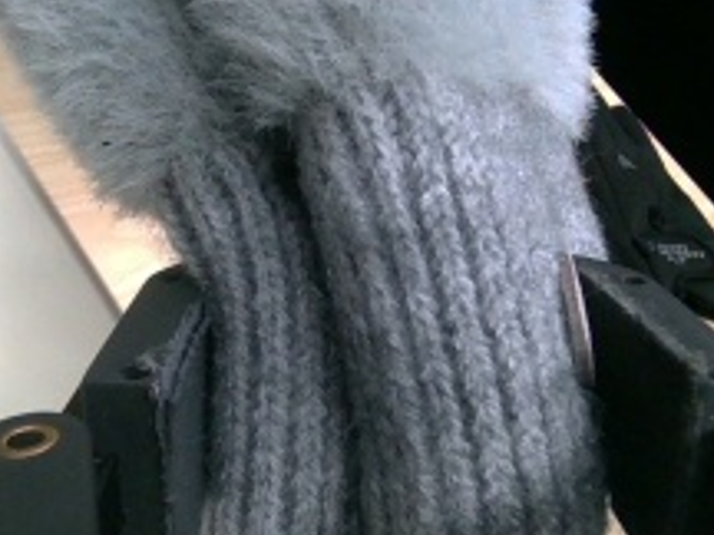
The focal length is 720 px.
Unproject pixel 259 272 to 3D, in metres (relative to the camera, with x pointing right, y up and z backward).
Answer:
(-0.012, -0.001, -0.088)

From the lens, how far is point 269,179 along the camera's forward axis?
9.1cm

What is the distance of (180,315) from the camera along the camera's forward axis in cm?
8.5

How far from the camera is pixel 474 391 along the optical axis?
7.9 cm

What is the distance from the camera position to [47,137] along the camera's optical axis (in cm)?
29.6

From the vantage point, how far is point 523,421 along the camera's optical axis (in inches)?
3.10

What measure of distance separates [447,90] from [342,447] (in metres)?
0.044

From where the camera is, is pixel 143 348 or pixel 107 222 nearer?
pixel 143 348

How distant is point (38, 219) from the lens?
176 mm

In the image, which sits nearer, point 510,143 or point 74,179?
point 510,143

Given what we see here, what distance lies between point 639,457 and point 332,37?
0.059 metres

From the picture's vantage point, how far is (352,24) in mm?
85

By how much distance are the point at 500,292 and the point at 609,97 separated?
1.823 feet

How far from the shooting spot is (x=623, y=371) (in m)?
0.084

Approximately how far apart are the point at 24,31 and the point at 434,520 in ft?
0.255

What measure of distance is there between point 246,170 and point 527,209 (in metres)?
0.035

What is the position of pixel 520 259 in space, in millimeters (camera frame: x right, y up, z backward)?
(19, 1, -83)

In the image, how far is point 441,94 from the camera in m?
0.085

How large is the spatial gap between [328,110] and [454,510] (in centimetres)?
4.7

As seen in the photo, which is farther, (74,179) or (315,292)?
(74,179)

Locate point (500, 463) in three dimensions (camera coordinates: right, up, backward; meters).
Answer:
(0.015, -0.021, -0.078)
